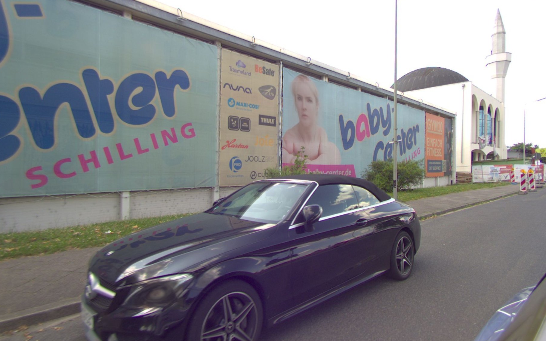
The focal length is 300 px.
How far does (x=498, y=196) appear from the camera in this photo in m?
15.9

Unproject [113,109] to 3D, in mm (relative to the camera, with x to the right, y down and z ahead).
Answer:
(-5513, -2029, 10149)

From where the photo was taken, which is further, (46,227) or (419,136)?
(419,136)

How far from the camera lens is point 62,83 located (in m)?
9.13

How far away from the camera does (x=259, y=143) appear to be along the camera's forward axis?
1457 cm

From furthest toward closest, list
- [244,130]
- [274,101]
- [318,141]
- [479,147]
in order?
[479,147]
[318,141]
[274,101]
[244,130]

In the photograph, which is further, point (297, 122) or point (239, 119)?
point (297, 122)

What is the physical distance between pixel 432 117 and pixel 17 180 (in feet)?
102

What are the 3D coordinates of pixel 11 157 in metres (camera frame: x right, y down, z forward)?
(-7.47, -0.36, 8.38)

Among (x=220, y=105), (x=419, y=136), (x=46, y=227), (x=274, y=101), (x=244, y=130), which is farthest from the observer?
(x=419, y=136)

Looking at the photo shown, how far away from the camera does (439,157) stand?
3031cm

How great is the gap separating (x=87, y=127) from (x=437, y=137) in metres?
30.2

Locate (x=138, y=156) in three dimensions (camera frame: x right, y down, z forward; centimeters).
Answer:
(-490, -48, 1078)

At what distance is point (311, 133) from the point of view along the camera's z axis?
17.2 m

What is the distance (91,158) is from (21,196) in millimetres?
2098

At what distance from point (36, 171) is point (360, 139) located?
58.3 feet

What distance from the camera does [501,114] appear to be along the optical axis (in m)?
48.6

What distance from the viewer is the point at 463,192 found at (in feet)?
56.7

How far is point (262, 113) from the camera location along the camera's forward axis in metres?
14.7

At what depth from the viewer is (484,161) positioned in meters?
38.7

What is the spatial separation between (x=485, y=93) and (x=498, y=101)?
7339 mm

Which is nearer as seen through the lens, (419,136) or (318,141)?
(318,141)

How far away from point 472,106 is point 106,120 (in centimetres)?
4078
